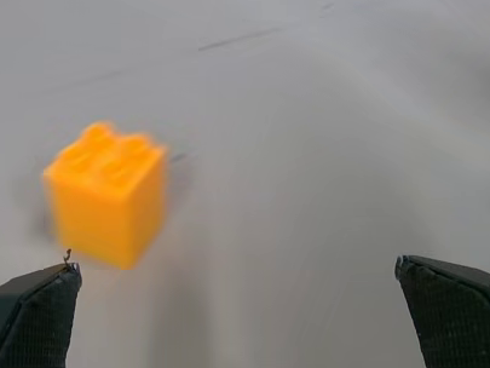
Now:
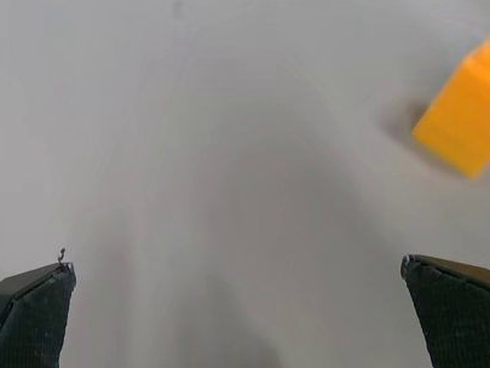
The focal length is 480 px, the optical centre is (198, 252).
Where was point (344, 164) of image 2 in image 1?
[313, 317]
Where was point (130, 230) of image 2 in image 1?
out of view
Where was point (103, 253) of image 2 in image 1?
out of view
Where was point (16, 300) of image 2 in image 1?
on the gripper
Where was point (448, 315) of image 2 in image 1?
on the gripper
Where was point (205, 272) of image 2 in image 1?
out of view
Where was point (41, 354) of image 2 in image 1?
on the gripper
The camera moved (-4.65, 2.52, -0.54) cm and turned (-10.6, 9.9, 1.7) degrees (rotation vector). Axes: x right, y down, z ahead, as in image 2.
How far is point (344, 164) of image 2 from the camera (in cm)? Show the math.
Same point in image 1: (313, 317)
Lens distortion: small
With the camera's turn undone = (313, 317) rotated by (10.6, -9.9, -1.7) degrees = (228, 225)
Shift in x = 228 - 344 = -116 px
Pixels from centre = 228 - 198 = 30 px
Depth = (focal length * move right - pixels from centre * move ahead) / shift = (480 * (-4.65) - 30 * (-0.54)) / (-116) = (-2232 - (-16.2)) / (-116) = -2215.8 / (-116) = 19.1 cm
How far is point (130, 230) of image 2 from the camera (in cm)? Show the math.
Same point in image 1: out of view, so can't triangulate
Depth by eye: about 15.7 cm
